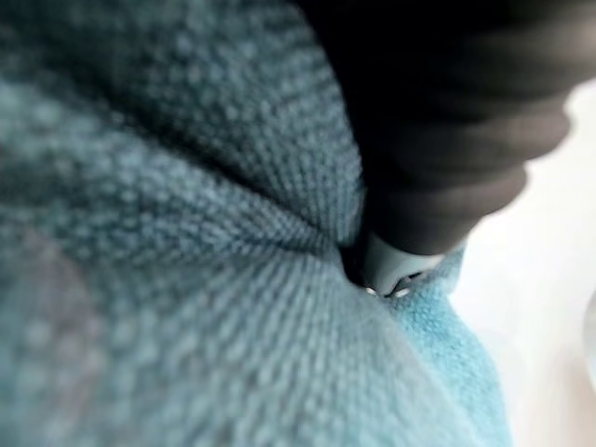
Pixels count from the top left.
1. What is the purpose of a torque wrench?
A torque wrench is used to tighten a fastener to a specified torque.
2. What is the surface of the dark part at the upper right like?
Ribbed, with rounded ridges
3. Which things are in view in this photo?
A gathered textile, a dark gripper part with a pale tip, and a white surface are in view.
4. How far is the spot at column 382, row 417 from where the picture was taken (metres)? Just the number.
0.063
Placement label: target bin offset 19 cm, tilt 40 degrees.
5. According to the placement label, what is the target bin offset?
The target bin offset is 19 cm.
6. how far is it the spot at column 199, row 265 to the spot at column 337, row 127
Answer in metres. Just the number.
0.040
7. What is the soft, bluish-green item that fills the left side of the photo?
A piece of fabric
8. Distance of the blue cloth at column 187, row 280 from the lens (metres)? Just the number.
0.049
